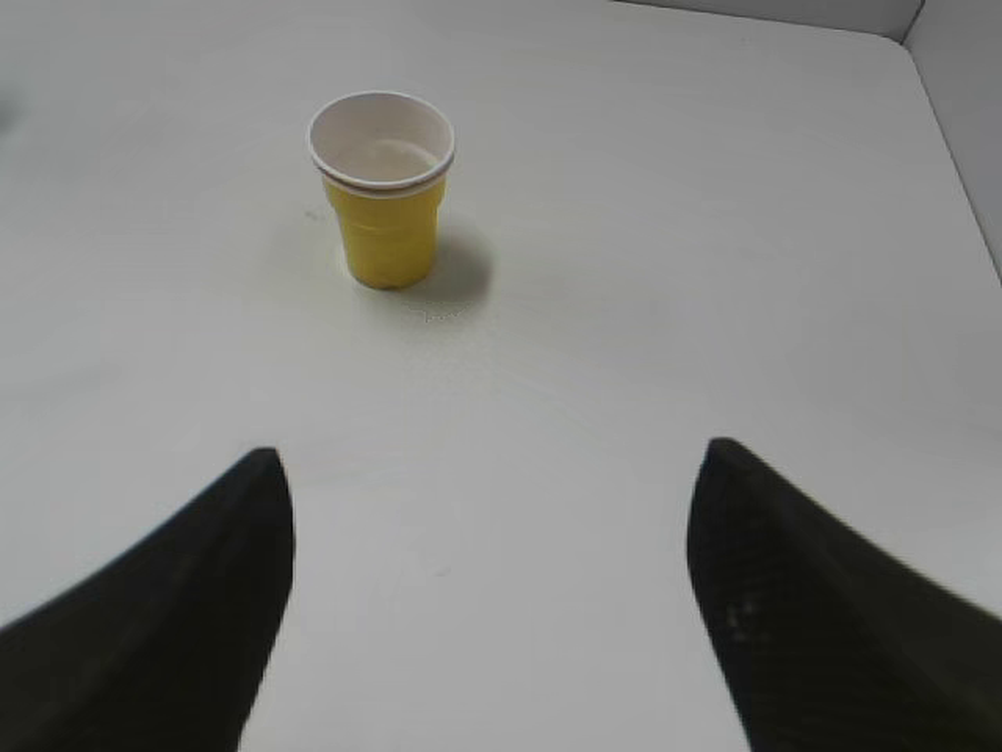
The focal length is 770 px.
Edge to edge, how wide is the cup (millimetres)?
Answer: That'd be about 57 mm.
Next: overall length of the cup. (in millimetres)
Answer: Somewhere around 94 mm.
